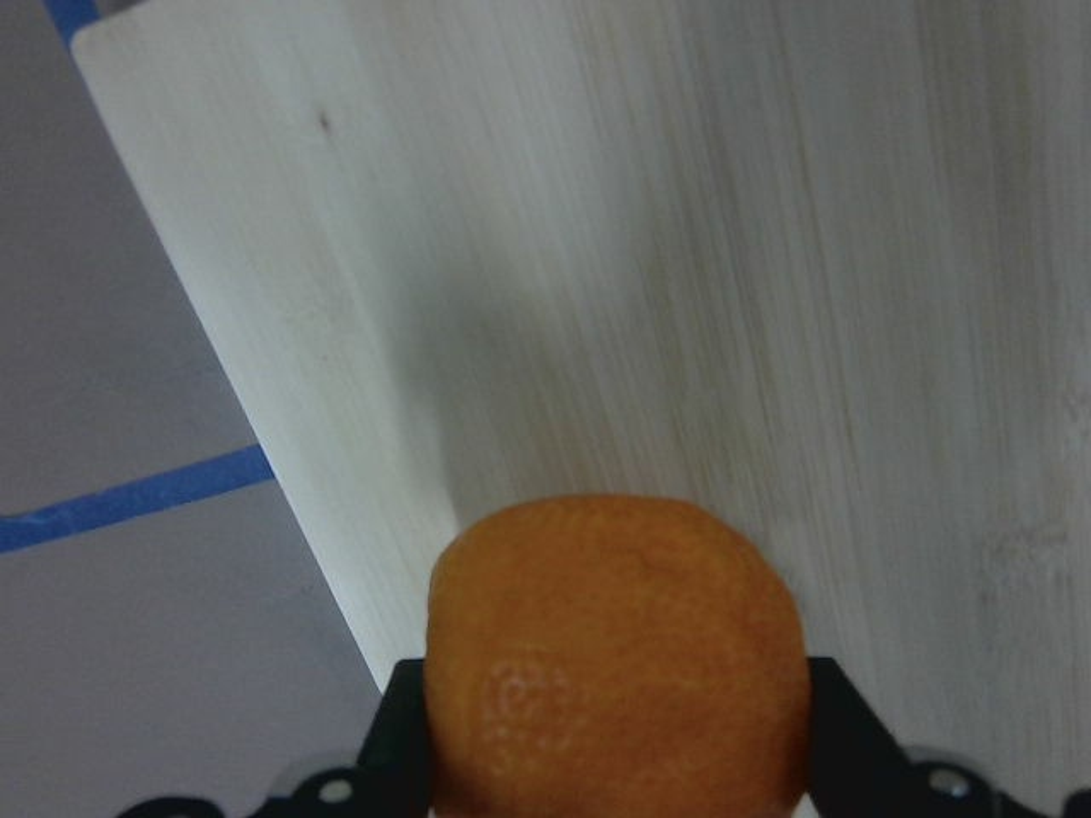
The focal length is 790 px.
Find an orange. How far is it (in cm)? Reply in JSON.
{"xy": [614, 648], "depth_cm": 12.4}
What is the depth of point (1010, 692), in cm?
17.9
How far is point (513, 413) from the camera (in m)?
0.166
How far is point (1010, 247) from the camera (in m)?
0.140
